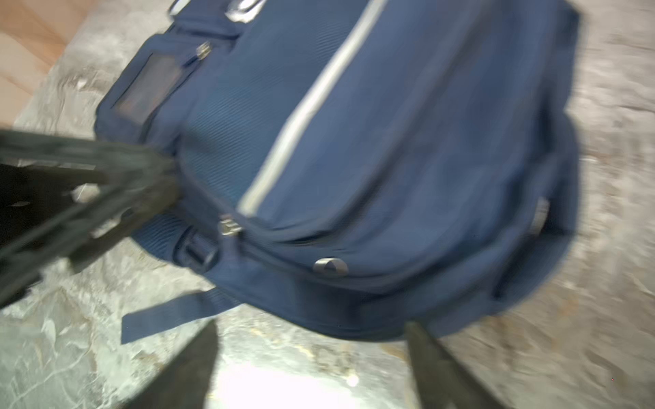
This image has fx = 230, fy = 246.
Q1. I want to know how far the spot at x=50, y=278 is from the camera.
A1. 10.7 inches

Q2. nearer the camera? the spot at x=306, y=111 or the spot at x=173, y=20
A2. The spot at x=306, y=111

Q3. How far is the spot at x=306, y=111 away from the spot at x=50, y=278?
A3. 14.5 inches

